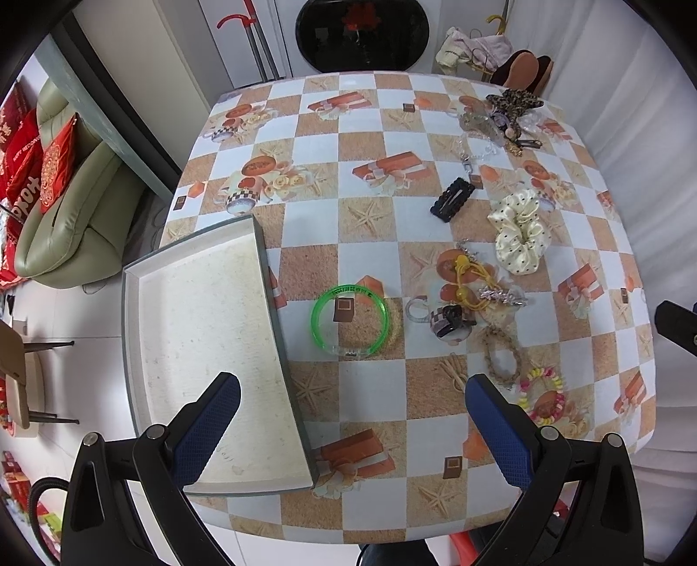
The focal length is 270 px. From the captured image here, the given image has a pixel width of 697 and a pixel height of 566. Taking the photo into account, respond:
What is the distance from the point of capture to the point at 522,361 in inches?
9.89

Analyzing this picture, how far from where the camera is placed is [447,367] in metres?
0.26

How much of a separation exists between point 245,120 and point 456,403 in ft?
1.73

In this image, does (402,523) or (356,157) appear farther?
(356,157)

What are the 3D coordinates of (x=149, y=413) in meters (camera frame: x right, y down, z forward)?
(-0.255, 0.146, 0.244)

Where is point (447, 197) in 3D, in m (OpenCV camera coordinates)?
(0.117, -0.123, 0.300)

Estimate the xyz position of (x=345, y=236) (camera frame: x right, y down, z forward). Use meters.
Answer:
(-0.007, -0.069, 0.300)

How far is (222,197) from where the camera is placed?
0.33m

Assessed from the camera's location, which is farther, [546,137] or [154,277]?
[546,137]

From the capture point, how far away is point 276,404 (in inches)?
9.86

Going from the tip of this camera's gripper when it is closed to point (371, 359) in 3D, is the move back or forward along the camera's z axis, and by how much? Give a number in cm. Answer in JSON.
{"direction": "forward", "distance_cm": 13.2}

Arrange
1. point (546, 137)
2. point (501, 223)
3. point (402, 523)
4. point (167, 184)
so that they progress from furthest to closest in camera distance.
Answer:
point (167, 184)
point (546, 137)
point (501, 223)
point (402, 523)

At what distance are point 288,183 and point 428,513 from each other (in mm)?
429

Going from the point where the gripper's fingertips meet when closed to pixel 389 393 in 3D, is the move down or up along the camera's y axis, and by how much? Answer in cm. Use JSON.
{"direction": "down", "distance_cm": 6.0}

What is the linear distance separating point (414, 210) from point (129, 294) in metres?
0.39

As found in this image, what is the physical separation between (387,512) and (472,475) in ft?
0.33

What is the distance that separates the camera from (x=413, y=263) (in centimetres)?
28.7

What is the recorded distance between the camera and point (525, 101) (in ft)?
1.01

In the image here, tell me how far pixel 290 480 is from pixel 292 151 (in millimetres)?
415

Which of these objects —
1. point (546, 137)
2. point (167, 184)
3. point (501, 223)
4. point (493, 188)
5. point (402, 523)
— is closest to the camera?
point (402, 523)

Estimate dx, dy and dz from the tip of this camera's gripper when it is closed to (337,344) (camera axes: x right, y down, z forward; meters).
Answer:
(-0.014, 0.013, 0.138)

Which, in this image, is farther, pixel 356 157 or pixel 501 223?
pixel 356 157

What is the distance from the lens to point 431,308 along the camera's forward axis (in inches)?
10.75

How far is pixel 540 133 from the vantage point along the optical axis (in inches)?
13.59

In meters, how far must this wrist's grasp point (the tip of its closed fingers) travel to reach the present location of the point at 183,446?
0.09

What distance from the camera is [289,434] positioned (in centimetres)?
24.2

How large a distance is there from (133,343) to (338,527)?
1.077ft
